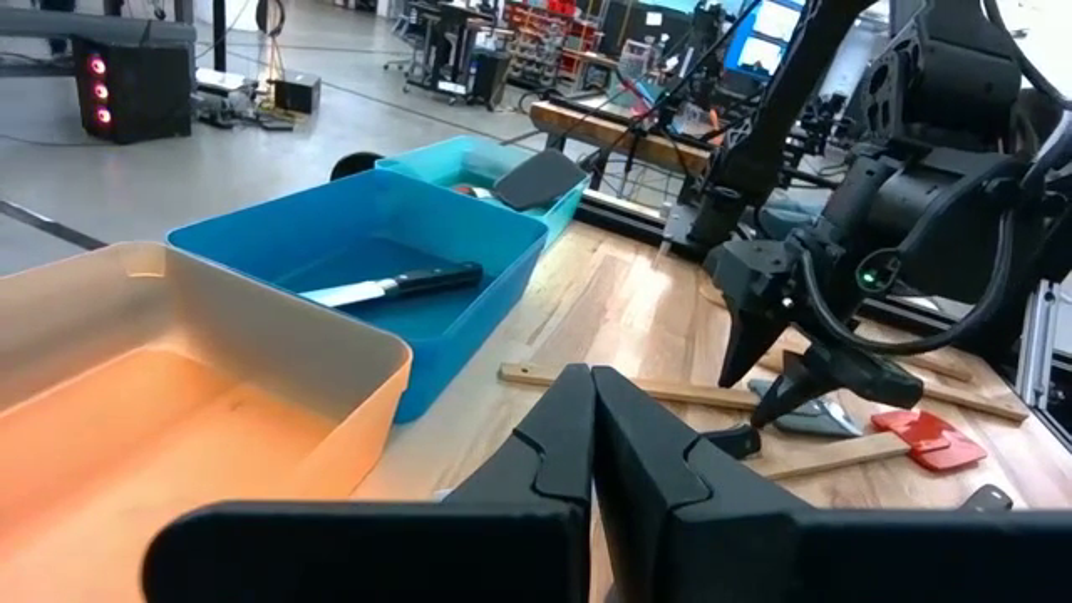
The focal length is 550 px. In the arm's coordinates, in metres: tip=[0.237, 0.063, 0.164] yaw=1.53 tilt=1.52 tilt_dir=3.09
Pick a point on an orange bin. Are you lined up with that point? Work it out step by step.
Orange bin: pixel (198, 392)
Going straight down, the gripper lands: below the picture
Offset right in the picture ~ -0.175 m
Offset up in the picture ~ 0.170 m
Picture right, in the arm's axes = (cos(yaw), sin(yaw)) = (cos(1.53), sin(1.53)) = (0.041, 0.999)
Picture up, in the arm's axes = (-sin(yaw), cos(yaw)) = (-0.999, 0.041)
Move = offset right * picture right + offset up * picture up = -0.175 * (0.041, 0.999) + 0.170 * (-0.999, 0.041) = (-0.177, -0.168) m
Goal = tip + move = (0.237, 0.063) + (-0.177, -0.168) = (0.060, -0.105) m
Length of the move = sqrt((-0.177)**2 + (-0.168)**2) = 0.244 m
Lined up (within 0.02 m)? 0.244 >= 0.02, so no
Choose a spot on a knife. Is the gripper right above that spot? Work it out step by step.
Knife: pixel (438, 278)
Going straight down, the gripper lands: below the picture
Offset right in the picture ~ -0.074 m
Offset up in the picture ~ 0.353 m
Picture right, in the arm's axes = (cos(yaw), sin(yaw)) = (cos(1.53), sin(1.53)) = (0.041, 0.999)
Picture up, in the arm's axes = (-sin(yaw), cos(yaw)) = (-0.999, 0.041)
Move = offset right * picture right + offset up * picture up = -0.074 * (0.041, 0.999) + 0.353 * (-0.999, 0.041) = (-0.356, -0.059) m
Goal = tip + move = (0.237, 0.063) + (-0.356, -0.059) = (-0.119, 0.004) m
Length of the move = sqrt((-0.356)**2 + (-0.059)**2) = 0.361 m
Lined up (within 0.02 m)? 0.361 >= 0.02, so no
